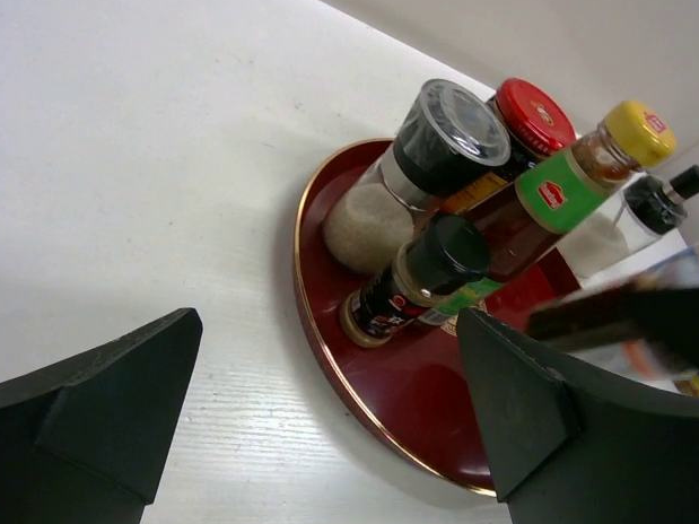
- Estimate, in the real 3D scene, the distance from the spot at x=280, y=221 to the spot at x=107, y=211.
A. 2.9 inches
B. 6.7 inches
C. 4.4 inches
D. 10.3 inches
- C.
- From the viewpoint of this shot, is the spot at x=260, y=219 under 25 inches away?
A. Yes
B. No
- A.
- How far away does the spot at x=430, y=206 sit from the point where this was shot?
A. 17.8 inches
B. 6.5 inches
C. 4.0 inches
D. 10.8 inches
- D.
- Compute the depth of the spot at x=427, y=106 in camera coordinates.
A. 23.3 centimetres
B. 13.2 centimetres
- A.
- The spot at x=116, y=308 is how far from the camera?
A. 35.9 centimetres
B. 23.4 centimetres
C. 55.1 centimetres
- B.
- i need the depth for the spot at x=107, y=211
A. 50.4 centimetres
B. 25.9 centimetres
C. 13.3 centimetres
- B.
